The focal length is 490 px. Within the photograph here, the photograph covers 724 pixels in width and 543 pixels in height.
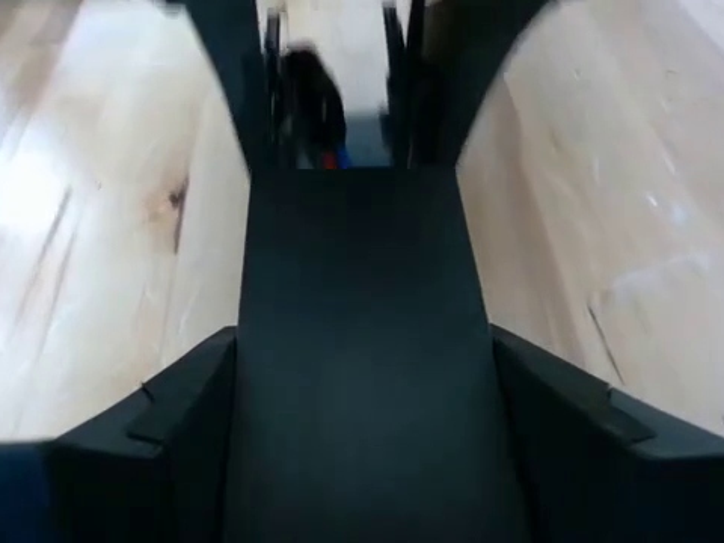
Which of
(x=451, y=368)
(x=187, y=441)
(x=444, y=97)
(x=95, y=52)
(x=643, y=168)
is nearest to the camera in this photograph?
(x=187, y=441)

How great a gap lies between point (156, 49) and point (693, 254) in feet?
0.843

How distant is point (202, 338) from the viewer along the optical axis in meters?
0.154

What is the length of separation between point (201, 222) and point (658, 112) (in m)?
0.175

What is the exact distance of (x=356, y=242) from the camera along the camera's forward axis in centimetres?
10.7

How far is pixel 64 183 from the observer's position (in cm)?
20.2

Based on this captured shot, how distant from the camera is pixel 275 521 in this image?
77 mm

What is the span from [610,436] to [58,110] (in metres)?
0.264

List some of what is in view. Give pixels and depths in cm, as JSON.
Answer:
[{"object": "flat cover", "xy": [359, 302], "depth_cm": 9.9}]

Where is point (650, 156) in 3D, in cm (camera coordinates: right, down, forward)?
(10.0, -4.0, 18.0)

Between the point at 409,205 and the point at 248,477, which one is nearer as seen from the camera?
the point at 248,477

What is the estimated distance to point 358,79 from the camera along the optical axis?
219mm

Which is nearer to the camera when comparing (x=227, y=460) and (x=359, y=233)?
(x=227, y=460)

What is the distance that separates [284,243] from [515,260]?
85mm

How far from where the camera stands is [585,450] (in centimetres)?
7.5

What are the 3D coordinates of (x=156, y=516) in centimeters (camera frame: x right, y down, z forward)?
(-2.6, 3.1, 6.0)

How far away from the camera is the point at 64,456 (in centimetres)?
4.0

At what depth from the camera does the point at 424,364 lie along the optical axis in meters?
0.093
